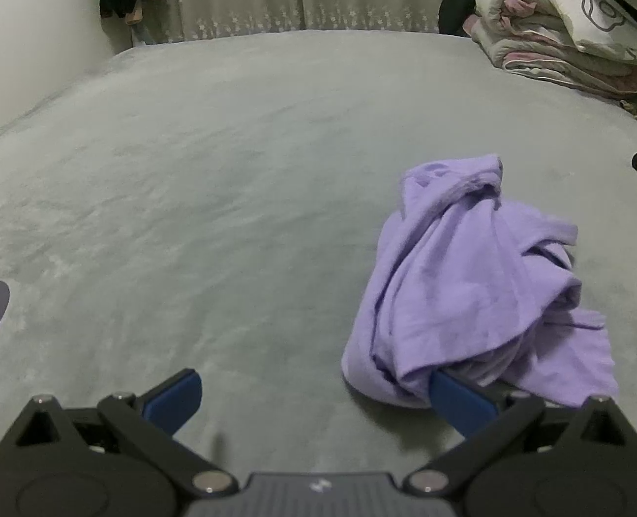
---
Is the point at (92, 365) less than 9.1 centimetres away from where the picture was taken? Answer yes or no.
no

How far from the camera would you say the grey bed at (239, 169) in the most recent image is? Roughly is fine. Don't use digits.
thirty-six centimetres

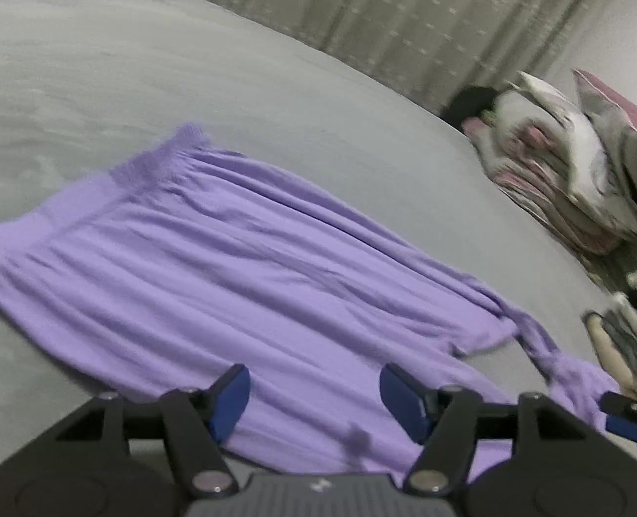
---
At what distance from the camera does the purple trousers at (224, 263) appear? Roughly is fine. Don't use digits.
twenty centimetres

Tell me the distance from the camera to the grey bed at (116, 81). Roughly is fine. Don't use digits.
thirty-three centimetres

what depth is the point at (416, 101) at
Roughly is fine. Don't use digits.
two hundred twenty-eight centimetres

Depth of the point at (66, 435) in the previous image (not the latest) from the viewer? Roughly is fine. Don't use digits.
six centimetres

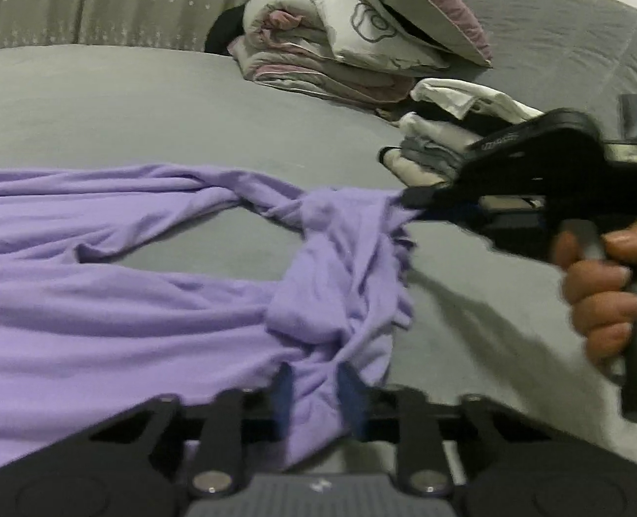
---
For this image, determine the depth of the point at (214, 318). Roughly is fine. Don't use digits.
seventeen centimetres

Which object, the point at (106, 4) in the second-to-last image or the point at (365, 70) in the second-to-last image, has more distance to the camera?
the point at (365, 70) in the second-to-last image

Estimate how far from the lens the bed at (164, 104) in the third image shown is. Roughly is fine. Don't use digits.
forty-eight centimetres

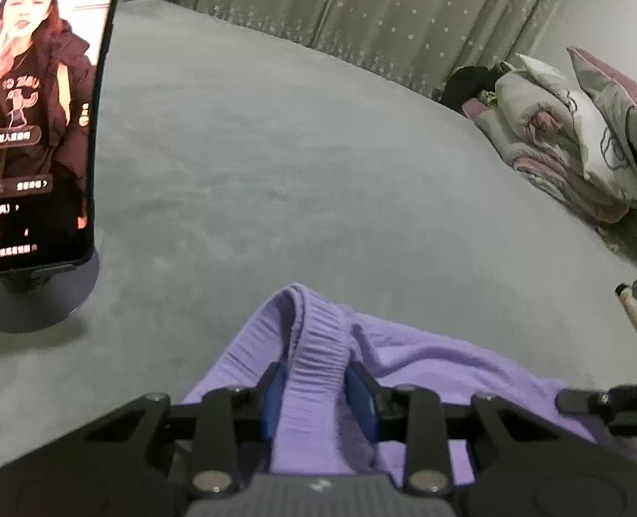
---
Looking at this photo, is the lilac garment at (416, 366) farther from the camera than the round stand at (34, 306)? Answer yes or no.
yes

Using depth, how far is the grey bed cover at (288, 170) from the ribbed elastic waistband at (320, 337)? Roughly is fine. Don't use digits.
twenty-three centimetres

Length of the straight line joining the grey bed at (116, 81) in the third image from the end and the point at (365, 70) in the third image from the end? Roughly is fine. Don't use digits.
two hundred twenty-two centimetres

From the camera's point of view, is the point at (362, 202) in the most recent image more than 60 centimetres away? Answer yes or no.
no

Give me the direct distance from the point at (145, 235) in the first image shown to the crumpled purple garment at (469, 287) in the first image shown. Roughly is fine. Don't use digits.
twenty-five centimetres

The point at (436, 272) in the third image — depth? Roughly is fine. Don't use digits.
thirty-one centimetres

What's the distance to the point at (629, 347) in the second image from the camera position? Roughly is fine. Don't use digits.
thirty-nine centimetres

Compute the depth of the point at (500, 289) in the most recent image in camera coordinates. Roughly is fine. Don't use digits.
thirty-three centimetres

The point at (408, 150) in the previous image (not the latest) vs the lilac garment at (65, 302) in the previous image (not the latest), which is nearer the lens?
the lilac garment at (65, 302) in the previous image (not the latest)

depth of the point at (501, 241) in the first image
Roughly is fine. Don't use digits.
eighteen centimetres

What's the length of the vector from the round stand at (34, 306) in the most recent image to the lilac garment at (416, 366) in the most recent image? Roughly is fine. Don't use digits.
twenty-one centimetres

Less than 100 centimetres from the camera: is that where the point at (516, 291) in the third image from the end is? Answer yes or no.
yes

